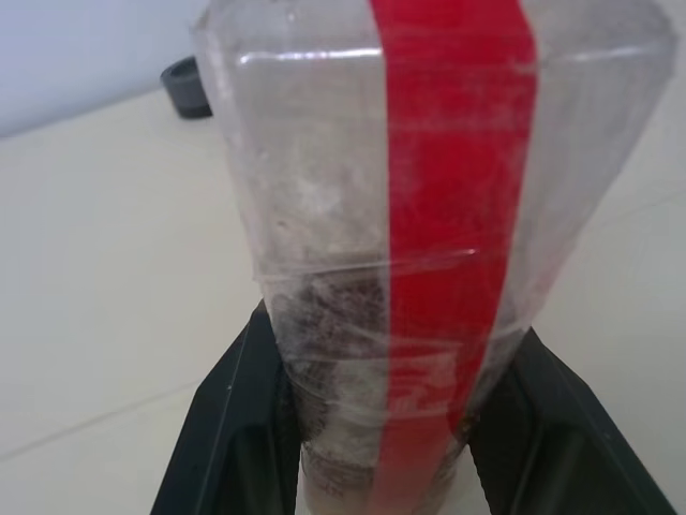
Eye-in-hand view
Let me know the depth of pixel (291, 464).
0.065 meters
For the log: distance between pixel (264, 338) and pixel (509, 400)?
0.038 meters
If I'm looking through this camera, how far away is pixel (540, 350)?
0.066 meters
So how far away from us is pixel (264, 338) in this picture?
0.068 meters
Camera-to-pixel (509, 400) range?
0.061 meters
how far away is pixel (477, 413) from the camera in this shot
0.066 meters
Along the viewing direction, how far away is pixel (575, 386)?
0.064 meters
